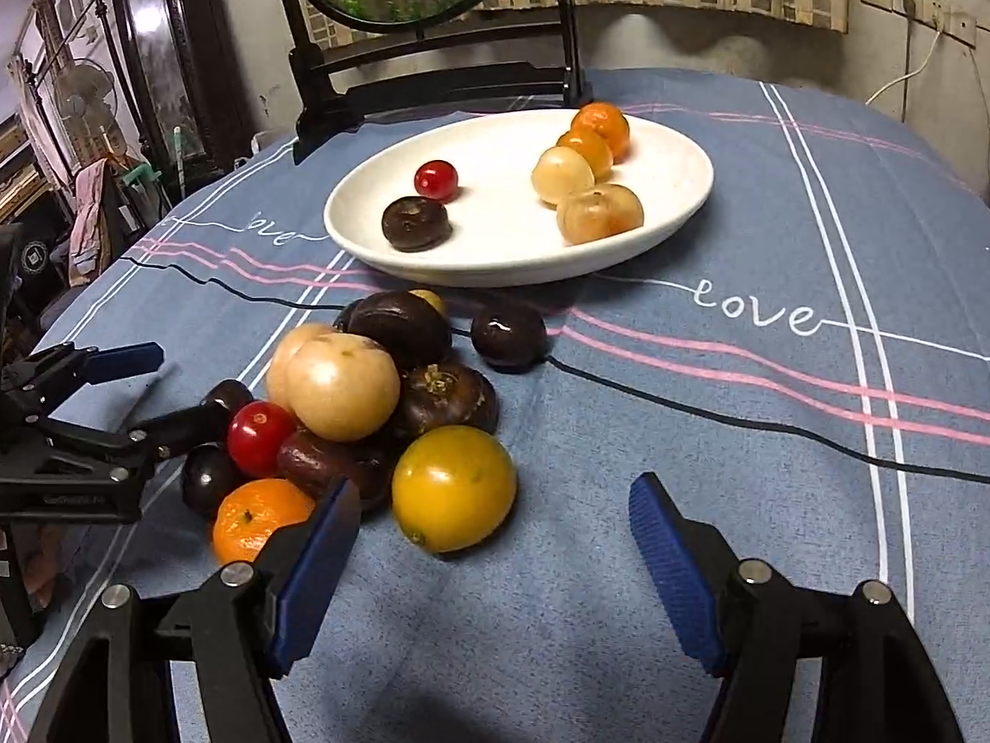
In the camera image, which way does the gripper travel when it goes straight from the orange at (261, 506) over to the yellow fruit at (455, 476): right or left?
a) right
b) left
a
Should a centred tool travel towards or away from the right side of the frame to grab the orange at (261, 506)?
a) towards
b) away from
b
